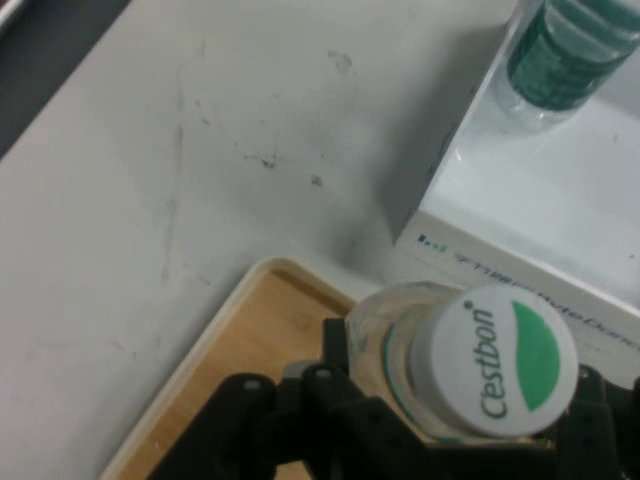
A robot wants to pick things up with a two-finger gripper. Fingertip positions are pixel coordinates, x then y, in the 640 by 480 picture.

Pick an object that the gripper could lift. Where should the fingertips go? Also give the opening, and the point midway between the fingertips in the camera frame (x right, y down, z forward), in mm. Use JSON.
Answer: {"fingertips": [[235, 251], [270, 305]], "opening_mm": 43, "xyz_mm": [-44, 25, 394]}

